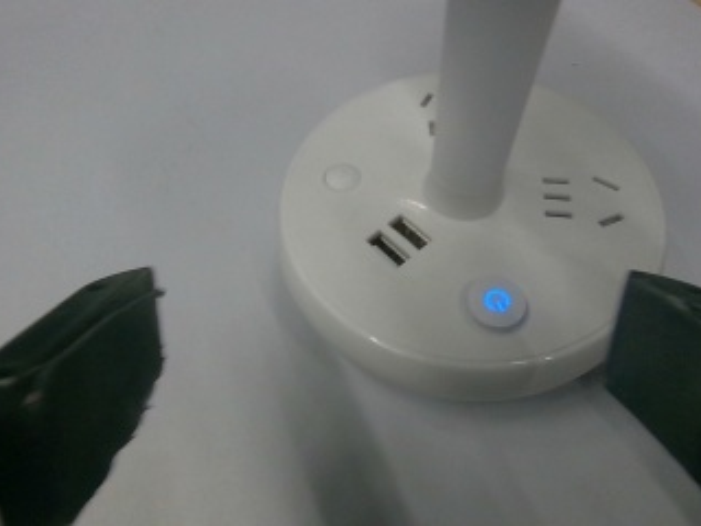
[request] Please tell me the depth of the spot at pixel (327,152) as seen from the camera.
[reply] About 161 mm.
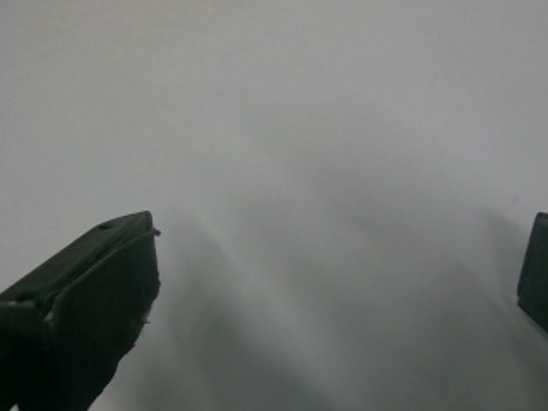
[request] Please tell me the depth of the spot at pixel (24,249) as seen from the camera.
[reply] About 129 mm.
